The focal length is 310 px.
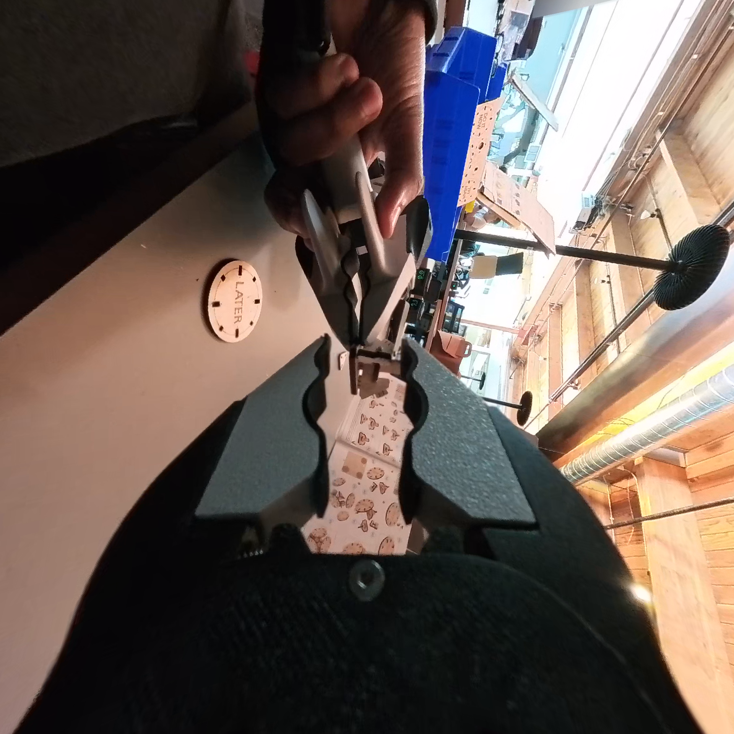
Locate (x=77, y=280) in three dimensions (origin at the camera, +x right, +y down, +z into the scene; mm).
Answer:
(-108, -32, 115)

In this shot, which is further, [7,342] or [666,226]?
[666,226]

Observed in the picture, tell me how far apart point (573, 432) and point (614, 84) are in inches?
199.70

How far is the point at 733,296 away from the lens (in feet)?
6.720

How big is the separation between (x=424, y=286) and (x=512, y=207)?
2.314 feet

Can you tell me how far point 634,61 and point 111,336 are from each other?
23.027 feet

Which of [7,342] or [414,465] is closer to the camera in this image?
[414,465]

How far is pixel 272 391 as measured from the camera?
9.7cm

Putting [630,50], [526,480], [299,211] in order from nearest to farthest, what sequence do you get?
1. [526,480]
2. [299,211]
3. [630,50]

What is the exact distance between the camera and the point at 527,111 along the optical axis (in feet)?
15.290

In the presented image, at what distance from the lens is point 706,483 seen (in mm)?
2859

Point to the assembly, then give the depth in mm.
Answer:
(367, 370), 139 mm

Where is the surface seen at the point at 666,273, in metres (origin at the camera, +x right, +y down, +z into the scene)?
(1.571, -0.488, 1.613)

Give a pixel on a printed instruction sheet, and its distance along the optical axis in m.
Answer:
[369,478], 0.522 m

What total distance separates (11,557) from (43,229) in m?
0.121

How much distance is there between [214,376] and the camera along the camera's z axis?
0.656ft

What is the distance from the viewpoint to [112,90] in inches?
3.76

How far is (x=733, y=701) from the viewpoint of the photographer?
218.5 centimetres

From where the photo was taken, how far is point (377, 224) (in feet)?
0.509
